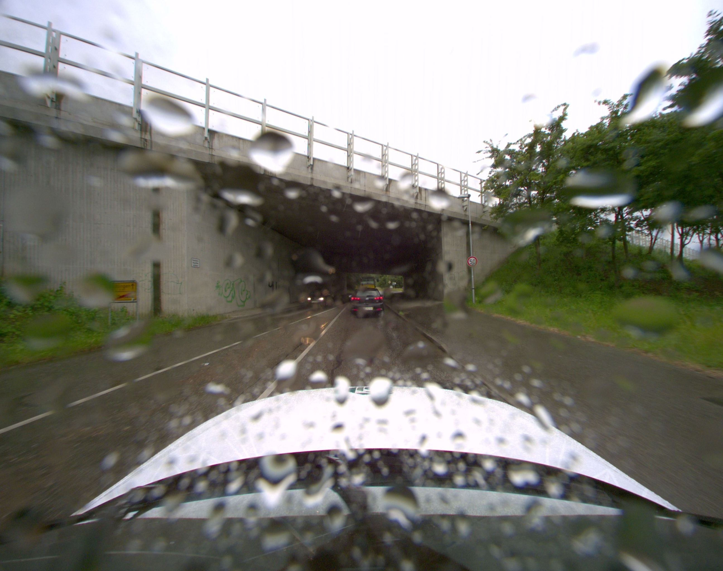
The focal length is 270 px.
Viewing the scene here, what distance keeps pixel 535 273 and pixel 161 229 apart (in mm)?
22317

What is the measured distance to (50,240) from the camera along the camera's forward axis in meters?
10.7

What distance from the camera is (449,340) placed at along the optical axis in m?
6.78

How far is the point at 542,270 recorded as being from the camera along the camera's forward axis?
64.6 feet

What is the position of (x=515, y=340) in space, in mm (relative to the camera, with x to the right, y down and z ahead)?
(3587, 1339, 6518)

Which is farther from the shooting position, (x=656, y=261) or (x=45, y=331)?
(x=656, y=261)

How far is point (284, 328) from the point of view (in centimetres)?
994

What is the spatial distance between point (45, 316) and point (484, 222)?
25.2m

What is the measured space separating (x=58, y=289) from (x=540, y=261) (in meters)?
27.8

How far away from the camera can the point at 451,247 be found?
21.8 metres

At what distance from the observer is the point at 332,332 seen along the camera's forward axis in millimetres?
8998

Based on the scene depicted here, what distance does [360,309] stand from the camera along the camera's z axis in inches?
504

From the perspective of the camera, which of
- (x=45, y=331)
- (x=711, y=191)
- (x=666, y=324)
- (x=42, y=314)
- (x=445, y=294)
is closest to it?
(x=666, y=324)

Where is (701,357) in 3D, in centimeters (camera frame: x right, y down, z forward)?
(546, 118, 441)

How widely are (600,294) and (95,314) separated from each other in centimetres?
2096

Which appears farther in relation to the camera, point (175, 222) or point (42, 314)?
point (175, 222)

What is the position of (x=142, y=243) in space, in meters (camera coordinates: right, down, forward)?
(-10.04, -1.79, 12.13)

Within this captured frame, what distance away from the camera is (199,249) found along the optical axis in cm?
1383

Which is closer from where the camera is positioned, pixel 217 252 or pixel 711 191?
pixel 711 191

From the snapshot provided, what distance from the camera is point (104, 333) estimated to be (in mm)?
8380

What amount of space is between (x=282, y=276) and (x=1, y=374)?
1965 centimetres

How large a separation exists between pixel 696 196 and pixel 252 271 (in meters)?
22.0

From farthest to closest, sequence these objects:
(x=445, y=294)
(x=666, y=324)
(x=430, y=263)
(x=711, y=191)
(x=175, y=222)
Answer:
(x=430, y=263) → (x=445, y=294) → (x=175, y=222) → (x=711, y=191) → (x=666, y=324)
